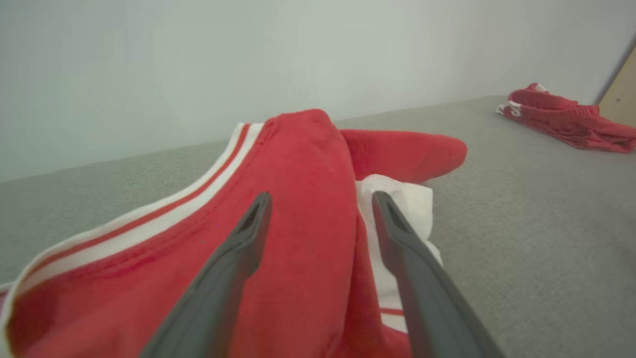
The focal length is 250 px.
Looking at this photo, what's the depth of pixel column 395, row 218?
0.093 m.
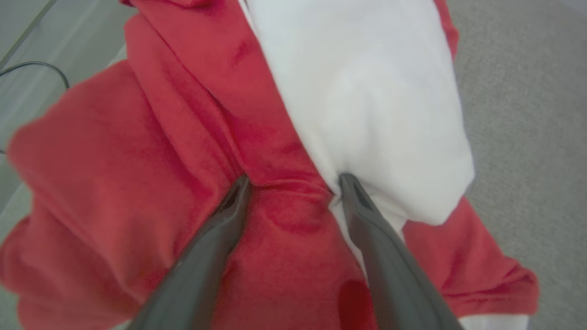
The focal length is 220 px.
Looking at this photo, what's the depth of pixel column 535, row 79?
0.119 m.
